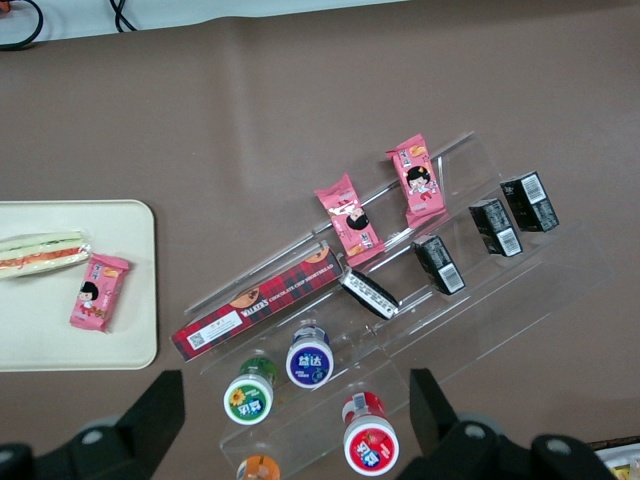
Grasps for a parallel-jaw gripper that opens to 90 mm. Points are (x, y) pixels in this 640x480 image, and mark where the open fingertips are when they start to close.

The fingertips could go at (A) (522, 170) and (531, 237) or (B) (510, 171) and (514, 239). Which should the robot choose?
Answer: A

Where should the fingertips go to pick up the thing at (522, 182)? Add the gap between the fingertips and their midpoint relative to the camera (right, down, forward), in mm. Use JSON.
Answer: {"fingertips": [[504, 219], [548, 189]], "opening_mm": 70, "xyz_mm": [263, -47, 498]}

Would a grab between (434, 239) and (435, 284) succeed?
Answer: No

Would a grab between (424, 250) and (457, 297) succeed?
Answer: No

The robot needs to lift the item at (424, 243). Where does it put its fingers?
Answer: [[419, 273], [452, 254]]

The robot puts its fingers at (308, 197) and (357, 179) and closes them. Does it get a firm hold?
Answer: No

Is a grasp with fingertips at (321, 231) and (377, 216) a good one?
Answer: No

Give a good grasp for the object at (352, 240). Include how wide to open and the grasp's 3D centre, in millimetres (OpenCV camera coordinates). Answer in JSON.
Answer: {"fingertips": [[324, 225], [363, 197]], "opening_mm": 72, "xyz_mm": [28, -43, 573]}

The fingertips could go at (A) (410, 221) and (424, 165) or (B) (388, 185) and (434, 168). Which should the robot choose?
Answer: B

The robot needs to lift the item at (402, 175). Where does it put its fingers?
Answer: [[386, 185], [437, 172]]

